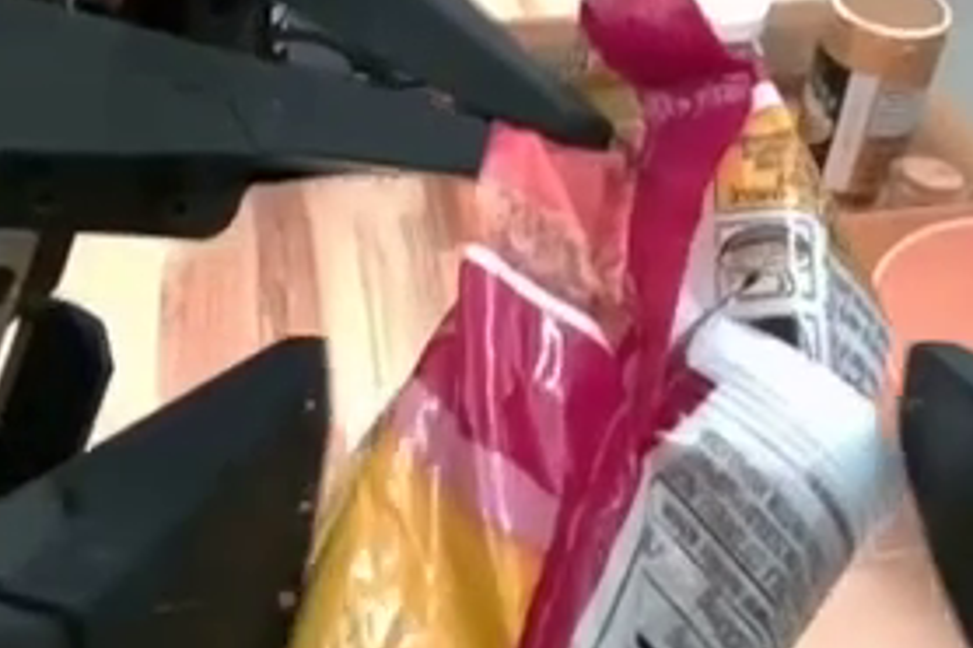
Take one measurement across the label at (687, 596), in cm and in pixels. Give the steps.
Physical size ≈ 1.8 cm
Edges: (609, 564), (794, 640)
Size in pixels = √((794 - 609)² + (640 - 564)²) = 200 px
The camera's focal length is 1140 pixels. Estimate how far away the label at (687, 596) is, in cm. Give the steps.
Distance = focal length · physical size / size in pixels = 1140 · 1.8 / 200 = 10.3 cm
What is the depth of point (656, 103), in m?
0.127
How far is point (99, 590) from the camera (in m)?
0.061
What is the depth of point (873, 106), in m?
0.555
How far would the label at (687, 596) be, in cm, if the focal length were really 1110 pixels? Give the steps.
Distance = focal length · physical size / size in pixels = 1110 · 1.8 / 200 = 10.0 cm
